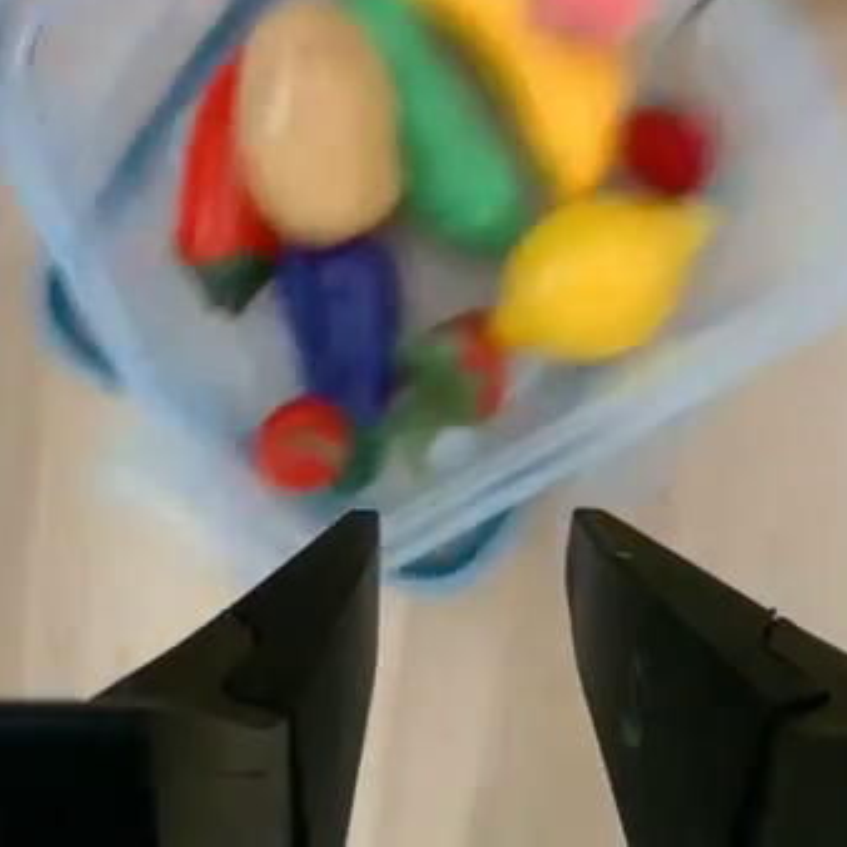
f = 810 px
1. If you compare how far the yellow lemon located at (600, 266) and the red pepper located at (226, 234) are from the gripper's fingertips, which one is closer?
the yellow lemon
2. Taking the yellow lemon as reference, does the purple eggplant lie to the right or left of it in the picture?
left
